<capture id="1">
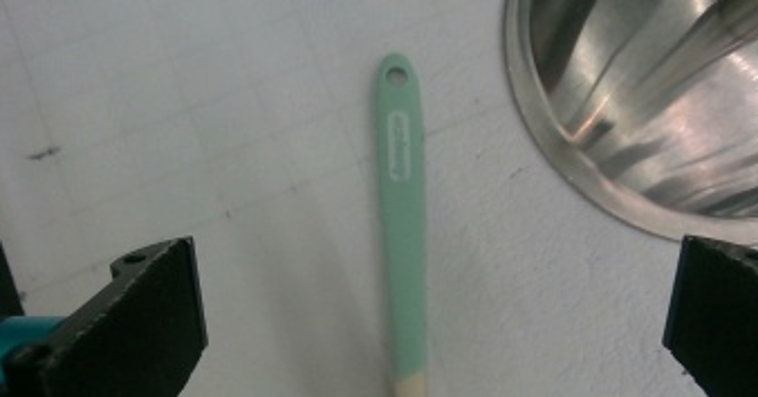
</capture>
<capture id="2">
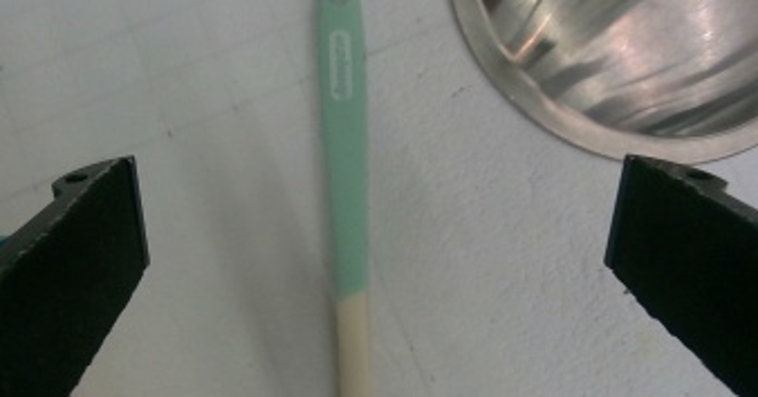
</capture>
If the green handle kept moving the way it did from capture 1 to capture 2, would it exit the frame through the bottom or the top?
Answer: The top
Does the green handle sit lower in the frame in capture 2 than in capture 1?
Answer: No
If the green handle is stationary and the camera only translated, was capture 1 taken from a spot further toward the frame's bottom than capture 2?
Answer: No
